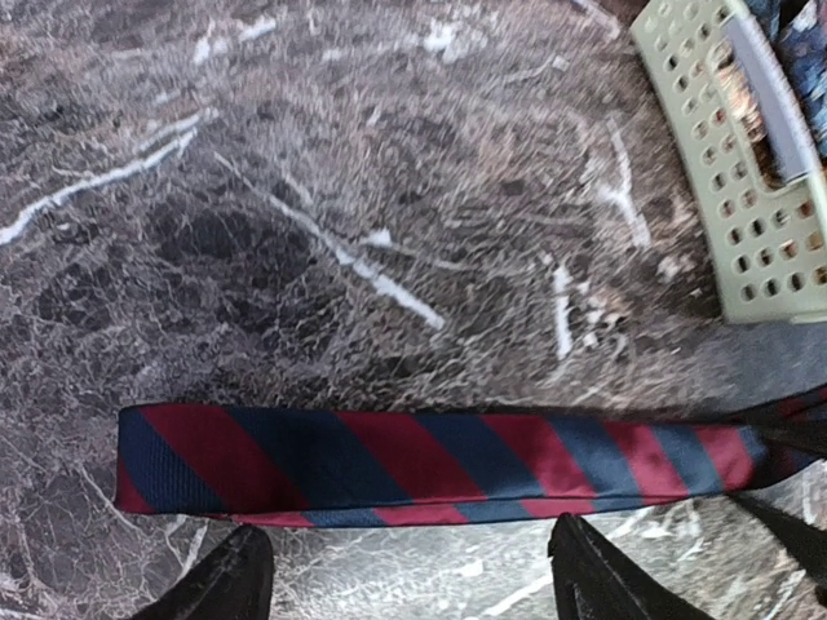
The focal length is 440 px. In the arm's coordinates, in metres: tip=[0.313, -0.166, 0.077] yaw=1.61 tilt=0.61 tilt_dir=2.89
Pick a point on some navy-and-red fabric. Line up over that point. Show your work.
Navy-and-red fabric: pixel (293, 468)
Spot straight below the gripper: (382, 493)
Gap right in the image: about -0.030 m
Gap up in the image: about 0.009 m
Image right, in the arm's axes = (cos(yaw), sin(yaw)) = (cos(1.61), sin(1.61)) = (-0.039, 0.999)
Image up, in the arm's axes = (-sin(yaw), cos(yaw)) = (-0.999, -0.039)
Move = gap right * image right + gap up * image up = -0.030 * (-0.039, 0.999) + 0.009 * (-0.999, -0.039) = (-0.008, -0.030) m
New position = tip + move = (0.313, -0.166) + (-0.008, -0.030) = (0.305, -0.196) m
Length of the move = sqrt((-0.008)^2 + (-0.030)^2) = 0.031 m
Lined up before moving (within 0.02 m)? 0.031 >= 0.02, so no
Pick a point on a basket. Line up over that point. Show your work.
Basket: pixel (765, 231)
Spot straight below the gripper: (382, 493)
Gap right in the image: about 0.175 m
Gap up in the image: about 0.097 m
Image right, in the arm's axes = (cos(yaw), sin(yaw)) = (cos(1.61), sin(1.61)) = (-0.039, 0.999)
Image up, in the arm's axes = (-sin(yaw), cos(yaw)) = (-0.999, -0.039)
Move = gap right * image right + gap up * image up = 0.175 * (-0.039, 0.999) + 0.097 * (-0.999, -0.039) = (-0.104, 0.171) m
New position = tip + move = (0.313, -0.166) + (-0.104, 0.171) = (0.209, 0.005) m
Length of the move = sqrt((-0.104)^2 + 0.171^2) = 0.200 m
Lined up before moving (within 0.02 m)? 0.200 >= 0.02, so no
